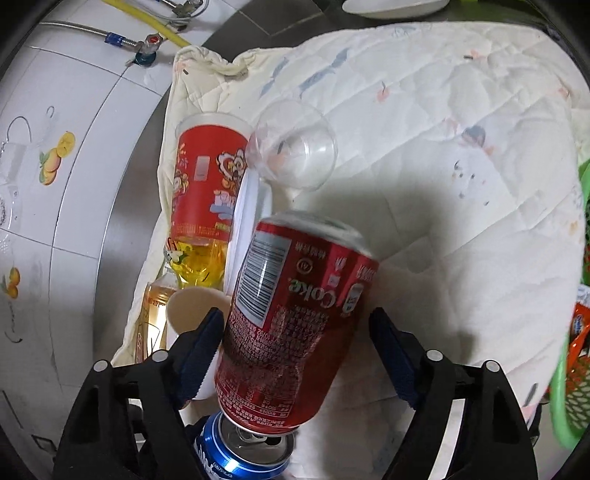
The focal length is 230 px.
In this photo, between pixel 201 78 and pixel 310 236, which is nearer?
pixel 310 236

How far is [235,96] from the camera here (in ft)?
1.048

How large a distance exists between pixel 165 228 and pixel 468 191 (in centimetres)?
37.6

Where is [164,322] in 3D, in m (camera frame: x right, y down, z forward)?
(-0.123, 0.067, 0.183)

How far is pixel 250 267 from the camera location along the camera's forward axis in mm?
98

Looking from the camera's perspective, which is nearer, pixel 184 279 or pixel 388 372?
pixel 388 372

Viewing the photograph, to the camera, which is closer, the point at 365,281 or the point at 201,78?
the point at 365,281

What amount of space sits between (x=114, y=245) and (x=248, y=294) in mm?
366

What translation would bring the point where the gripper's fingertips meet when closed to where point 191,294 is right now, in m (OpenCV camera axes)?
(-0.079, -0.004, 0.028)

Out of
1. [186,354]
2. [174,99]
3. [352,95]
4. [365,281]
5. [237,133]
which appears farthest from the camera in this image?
[174,99]

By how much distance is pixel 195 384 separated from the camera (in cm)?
7.2

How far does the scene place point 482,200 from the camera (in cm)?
9.1

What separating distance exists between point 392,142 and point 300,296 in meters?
0.122

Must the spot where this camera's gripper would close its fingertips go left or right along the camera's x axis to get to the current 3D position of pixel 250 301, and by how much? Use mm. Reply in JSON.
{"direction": "left", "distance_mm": 20}

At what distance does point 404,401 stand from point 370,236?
0.332 feet

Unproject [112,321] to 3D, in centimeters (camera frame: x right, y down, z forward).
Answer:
(-35.4, 13.7, 32.1)

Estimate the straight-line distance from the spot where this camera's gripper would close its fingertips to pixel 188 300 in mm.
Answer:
82

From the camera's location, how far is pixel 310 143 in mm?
179

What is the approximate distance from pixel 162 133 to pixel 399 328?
1.441 feet

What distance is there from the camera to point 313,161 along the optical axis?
17.3cm

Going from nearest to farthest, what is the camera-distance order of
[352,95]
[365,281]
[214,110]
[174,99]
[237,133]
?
[365,281] → [352,95] → [237,133] → [174,99] → [214,110]

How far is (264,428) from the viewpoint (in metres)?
0.084

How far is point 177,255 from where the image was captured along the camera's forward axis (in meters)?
0.192

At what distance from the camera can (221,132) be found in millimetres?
177

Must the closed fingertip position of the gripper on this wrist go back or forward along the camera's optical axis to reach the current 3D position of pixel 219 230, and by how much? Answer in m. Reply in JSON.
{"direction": "forward", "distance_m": 0.058}

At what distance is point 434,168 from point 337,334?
0.110m

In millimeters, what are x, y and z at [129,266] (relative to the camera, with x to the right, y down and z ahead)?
(-300, 28, 336)
